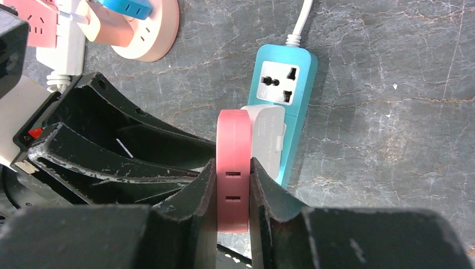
In OpenGL-style texture coordinates with v = 0 at the bottom of the image, which has the smaller v, the white power strip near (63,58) or the white plug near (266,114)?
=> the white plug
Which side, right or left, should the arm veer to avoid clipping the white power strip?
=> right
Camera's view: is rightward or leftward the way to push the white power strip so it ends up touching the white plug?
=> rightward
In image coordinates where y increases downward, which object has the bigger y value: the pink socket block near (234,125) or the white power strip?
=> the pink socket block
Were the two exactly the same model, which would appear tinier in this gripper's view, the white power strip or the pink socket block near (234,125)?
=> the white power strip
